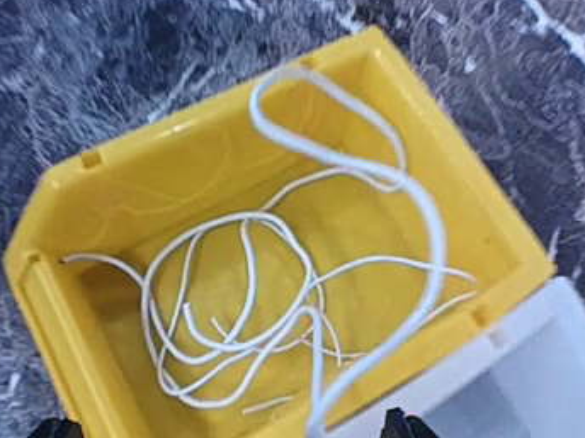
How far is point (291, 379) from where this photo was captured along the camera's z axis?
24.5 centimetres

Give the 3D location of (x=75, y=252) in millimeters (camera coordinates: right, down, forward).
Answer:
(-90, 15, 233)

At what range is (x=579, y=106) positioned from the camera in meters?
0.315

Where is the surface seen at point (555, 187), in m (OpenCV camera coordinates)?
(0.142, -0.014, 0.294)

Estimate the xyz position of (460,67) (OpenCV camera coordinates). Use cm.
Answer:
(9.7, -8.5, 31.7)

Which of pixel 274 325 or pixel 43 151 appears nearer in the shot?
pixel 274 325

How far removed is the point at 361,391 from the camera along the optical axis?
176 mm

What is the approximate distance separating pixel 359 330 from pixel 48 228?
139mm

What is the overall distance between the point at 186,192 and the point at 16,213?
96mm

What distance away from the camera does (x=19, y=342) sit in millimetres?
244

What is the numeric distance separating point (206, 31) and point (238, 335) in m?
0.170

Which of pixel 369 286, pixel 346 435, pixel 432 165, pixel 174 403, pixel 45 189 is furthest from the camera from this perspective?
pixel 369 286

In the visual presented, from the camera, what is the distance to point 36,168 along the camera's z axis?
27.5 centimetres

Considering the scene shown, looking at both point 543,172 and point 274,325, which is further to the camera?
point 543,172

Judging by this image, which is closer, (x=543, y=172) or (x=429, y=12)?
(x=543, y=172)

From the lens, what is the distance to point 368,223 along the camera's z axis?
0.275 metres

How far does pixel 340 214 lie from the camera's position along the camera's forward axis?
0.276 meters

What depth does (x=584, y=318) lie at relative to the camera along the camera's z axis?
187mm

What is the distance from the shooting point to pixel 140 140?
0.648 feet

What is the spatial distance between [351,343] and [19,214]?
170 millimetres

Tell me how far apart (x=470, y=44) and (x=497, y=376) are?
18.9 cm

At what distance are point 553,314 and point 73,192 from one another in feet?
0.569

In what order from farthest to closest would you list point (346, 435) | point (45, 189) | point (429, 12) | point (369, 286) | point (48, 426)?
point (429, 12), point (369, 286), point (45, 189), point (346, 435), point (48, 426)
